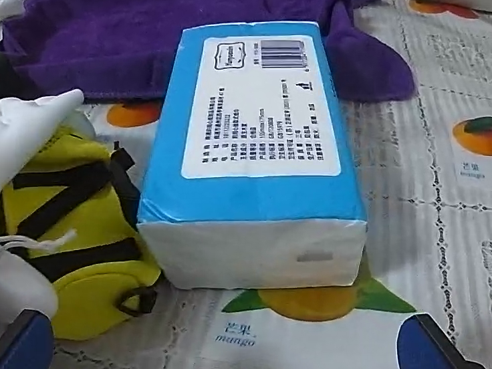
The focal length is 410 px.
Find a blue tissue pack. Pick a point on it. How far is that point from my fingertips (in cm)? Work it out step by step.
Where the fingertips would meet: at (229, 310), depth ≈ 12.9 cm
Blue tissue pack: at (251, 199), depth ≈ 15.5 cm
Forward = object depth − fingertip depth = 15.5 − 12.9 = 2.6 cm
Right of the fingertips ≈ 0.9 cm
Down from the fingertips ≈ -3.6 cm
Total distance = √(forward² + right² + down²) = √(2.6² + 0.9² + (-3.6)²) = 4.5 cm
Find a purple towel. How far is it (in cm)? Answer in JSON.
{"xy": [107, 39], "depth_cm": 37.8}
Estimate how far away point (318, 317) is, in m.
0.178
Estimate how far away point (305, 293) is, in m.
0.187
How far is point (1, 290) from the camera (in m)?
0.137
